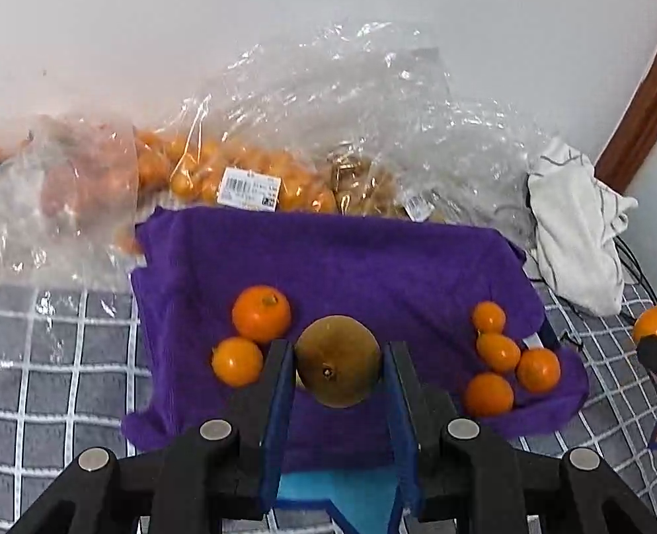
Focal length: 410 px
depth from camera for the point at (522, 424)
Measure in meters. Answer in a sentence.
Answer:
Looking through the camera, the point at (522, 424) is about 0.28 m away.
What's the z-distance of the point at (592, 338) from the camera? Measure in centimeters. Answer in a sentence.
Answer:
The camera is separated from the point at (592, 338) by 39 cm.
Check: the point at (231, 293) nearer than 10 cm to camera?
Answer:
Nope
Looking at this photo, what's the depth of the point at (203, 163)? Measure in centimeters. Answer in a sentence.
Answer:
In this image, the depth of the point at (203, 163) is roughly 37 cm.
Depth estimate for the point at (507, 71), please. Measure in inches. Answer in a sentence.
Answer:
In camera coordinates, the point at (507, 71) has a depth of 18 in.
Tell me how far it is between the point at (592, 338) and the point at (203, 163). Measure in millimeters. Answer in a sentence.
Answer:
The distance of the point at (592, 338) from the point at (203, 163) is about 466 mm.
